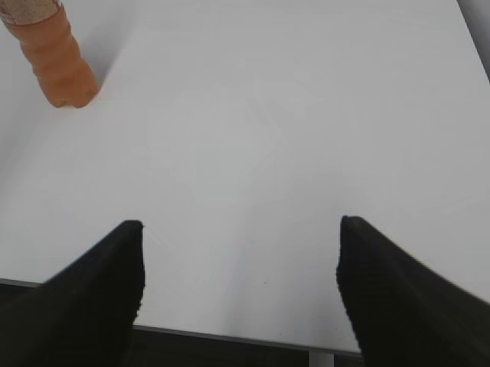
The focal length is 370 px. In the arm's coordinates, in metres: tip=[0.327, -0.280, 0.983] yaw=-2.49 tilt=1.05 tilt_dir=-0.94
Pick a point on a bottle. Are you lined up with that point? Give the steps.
Bottle: at (38, 23)
Going straight down, the gripper lands at: (232, 362)
Error right in the image ≈ -0.192 m
Error up in the image ≈ 0.291 m
Image right, in the arm's axes = (cos(yaw), sin(yaw)) = (cos(-2.49), sin(-2.49)) = (-0.795, -0.606)
Image up, in the arm's axes = (-sin(yaw), cos(yaw)) = (0.606, -0.795)
Move = error right * image right + error up * image up = -0.192 * (-0.795, -0.606) + 0.291 * (0.606, -0.795) = (0.329, -0.115) m
Target = tip + move = (0.327, -0.280) + (0.329, -0.115) = (0.656, -0.395) m
Length of the move = sqrt(0.329^2 + (-0.115)^2) = 0.349 m
Lined up (within 0.02 m)? 0.349 >= 0.02, so no
